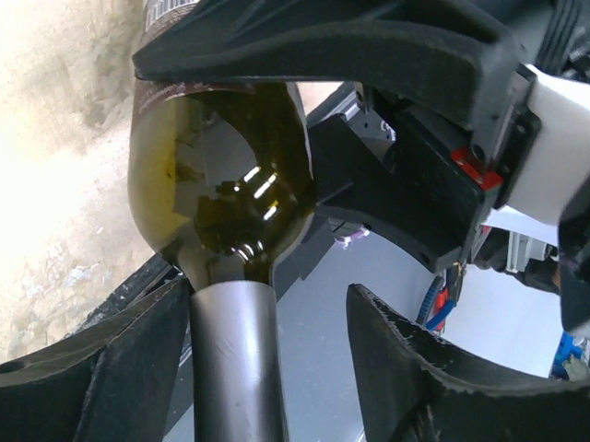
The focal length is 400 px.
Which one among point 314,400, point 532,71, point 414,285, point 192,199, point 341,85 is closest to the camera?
point 532,71

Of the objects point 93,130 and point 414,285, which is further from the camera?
point 414,285

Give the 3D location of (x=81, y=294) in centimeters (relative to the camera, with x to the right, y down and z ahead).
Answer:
(-14.1, 4.8, 25.9)

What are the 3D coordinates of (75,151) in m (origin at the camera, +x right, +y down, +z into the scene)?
(-0.133, -0.042, 0.236)

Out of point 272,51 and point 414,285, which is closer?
point 272,51

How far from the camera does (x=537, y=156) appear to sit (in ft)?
0.404

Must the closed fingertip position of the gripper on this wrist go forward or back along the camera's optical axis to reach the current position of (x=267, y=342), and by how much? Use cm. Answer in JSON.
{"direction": "back", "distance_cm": 2.8}

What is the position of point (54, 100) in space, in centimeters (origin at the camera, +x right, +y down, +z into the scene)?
(-13.6, -6.8, 22.1)

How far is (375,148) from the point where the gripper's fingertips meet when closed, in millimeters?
103

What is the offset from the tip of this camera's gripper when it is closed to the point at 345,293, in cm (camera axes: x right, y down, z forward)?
(7.5, 6.9, 37.1)

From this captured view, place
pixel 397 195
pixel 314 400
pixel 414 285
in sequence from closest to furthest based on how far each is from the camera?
pixel 397 195, pixel 314 400, pixel 414 285

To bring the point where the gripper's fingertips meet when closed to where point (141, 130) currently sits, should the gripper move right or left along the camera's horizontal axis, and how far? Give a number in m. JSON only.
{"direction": "left", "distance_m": 0.045}

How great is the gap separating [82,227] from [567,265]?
0.831ft

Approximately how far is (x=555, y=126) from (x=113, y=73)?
0.774 feet

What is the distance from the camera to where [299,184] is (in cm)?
14.4

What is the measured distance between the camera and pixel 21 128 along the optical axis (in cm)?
21.2

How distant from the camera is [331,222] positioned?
0.455 m

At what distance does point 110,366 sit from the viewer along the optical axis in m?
0.078

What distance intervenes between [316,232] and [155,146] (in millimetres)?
309

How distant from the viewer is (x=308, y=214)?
0.491 feet

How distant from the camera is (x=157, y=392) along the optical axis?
10.8 centimetres

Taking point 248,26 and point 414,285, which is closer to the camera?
point 248,26

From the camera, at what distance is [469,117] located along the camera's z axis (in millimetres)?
97

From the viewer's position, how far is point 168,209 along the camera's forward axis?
0.439 ft

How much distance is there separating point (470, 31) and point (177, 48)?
0.307 feet

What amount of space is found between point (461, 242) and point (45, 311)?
243 mm
